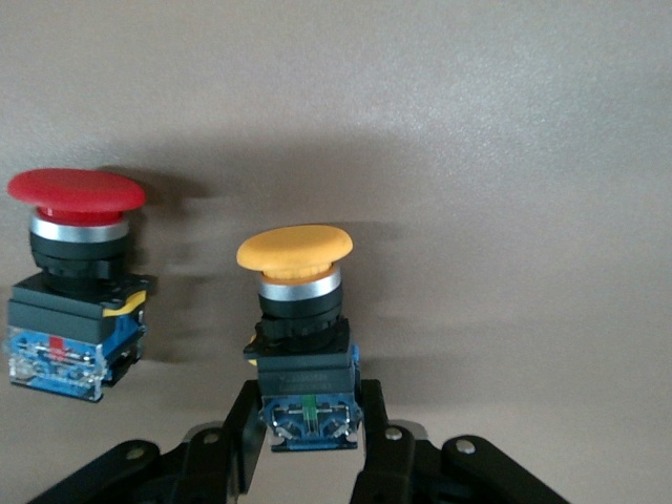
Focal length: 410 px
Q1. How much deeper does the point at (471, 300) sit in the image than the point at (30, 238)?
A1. approximately 2.8 centimetres

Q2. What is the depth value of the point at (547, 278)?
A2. approximately 15.6 centimetres

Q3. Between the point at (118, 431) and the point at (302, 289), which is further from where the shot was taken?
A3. the point at (118, 431)

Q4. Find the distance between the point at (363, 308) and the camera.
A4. approximately 16.3 centimetres

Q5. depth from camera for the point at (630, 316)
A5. approximately 15.9 centimetres

